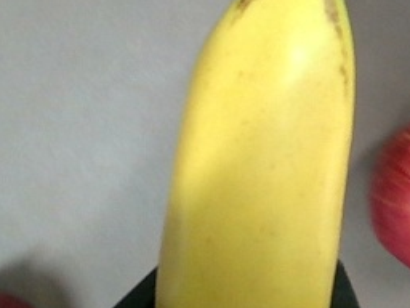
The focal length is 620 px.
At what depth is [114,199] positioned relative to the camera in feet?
1.12

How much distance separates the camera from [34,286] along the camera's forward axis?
361mm

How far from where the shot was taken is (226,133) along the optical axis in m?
0.12

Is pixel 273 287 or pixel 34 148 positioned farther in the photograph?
pixel 34 148

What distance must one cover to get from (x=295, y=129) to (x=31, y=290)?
277 millimetres

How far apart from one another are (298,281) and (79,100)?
228 millimetres

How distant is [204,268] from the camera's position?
12.7 cm

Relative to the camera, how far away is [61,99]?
0.33m

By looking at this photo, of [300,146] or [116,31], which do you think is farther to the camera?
[116,31]

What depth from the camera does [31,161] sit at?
13.49 inches

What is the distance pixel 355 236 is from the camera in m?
0.33

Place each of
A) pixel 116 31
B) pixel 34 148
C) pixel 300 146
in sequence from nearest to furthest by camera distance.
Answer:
pixel 300 146 < pixel 116 31 < pixel 34 148

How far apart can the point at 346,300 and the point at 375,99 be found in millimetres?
191

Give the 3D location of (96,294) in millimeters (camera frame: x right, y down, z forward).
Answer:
(-57, 75, 358)

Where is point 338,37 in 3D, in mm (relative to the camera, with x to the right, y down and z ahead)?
(27, -24, 123)

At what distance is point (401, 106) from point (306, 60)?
207 millimetres

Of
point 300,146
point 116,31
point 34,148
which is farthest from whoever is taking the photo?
point 34,148

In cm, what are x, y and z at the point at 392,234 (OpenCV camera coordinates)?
(8.2, 3.5, 26.9)

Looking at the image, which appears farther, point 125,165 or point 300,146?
point 125,165

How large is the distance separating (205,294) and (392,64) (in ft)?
0.70

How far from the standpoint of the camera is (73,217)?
13.70 inches

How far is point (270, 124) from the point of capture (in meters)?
0.12

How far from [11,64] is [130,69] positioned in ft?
0.20
